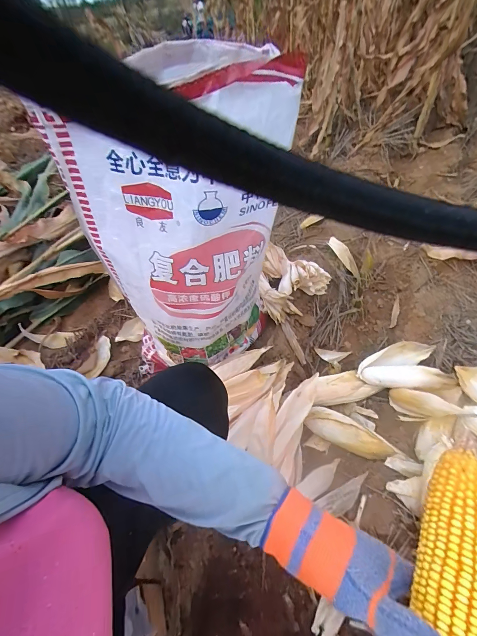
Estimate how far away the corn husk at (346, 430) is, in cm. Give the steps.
Edges: (309, 412), (391, 456)
Real size ≈ 24.3 cm
Size in pixels = √((391 - 309)² + (456 - 412)²) = 93 px
Focal length ≈ 290 px
Depth = focal length × real size / size in pixels = 290 × 24.3 / 93 = 75.8 cm
